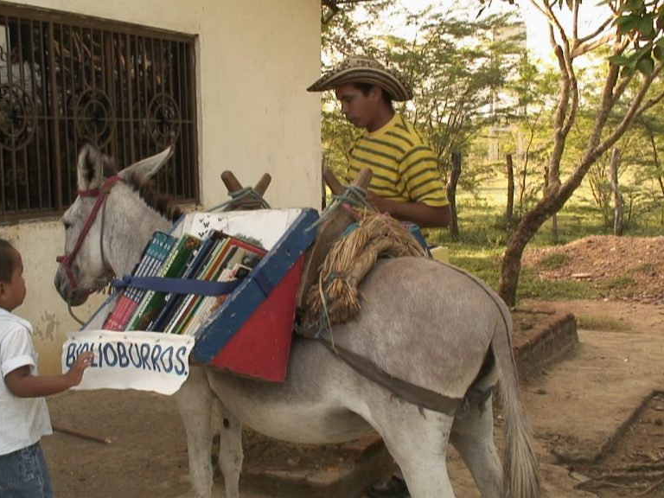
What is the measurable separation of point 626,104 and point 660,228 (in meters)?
2.87

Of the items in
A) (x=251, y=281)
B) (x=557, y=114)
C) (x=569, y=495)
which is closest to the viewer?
(x=251, y=281)

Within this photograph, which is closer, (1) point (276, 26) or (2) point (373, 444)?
(2) point (373, 444)

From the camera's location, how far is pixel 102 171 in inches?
134

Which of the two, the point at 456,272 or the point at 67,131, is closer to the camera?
the point at 456,272

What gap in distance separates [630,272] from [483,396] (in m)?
9.74

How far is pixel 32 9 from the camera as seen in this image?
18.0ft

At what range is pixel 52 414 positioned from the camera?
5328mm

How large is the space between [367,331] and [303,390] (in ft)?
1.06

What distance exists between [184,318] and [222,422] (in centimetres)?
88

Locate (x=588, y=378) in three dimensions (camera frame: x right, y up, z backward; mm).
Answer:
(2122, -1071, -6600)

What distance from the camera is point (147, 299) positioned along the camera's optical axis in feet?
9.15

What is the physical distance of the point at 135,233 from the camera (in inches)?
132

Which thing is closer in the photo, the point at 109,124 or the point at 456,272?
the point at 456,272

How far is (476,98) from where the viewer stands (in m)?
16.9

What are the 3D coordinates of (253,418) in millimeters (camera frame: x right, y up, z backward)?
(-297, -642, -2984)

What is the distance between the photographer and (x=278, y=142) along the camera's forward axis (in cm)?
819

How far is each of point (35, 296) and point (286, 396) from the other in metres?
3.41

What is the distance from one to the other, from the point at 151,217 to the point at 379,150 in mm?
1059

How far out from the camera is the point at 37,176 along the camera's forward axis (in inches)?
223

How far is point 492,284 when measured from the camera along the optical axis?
11.0 m

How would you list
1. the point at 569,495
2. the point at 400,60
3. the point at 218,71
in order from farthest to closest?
the point at 400,60 > the point at 218,71 > the point at 569,495

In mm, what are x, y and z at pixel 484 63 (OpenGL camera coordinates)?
(3215, 3911, -16729)
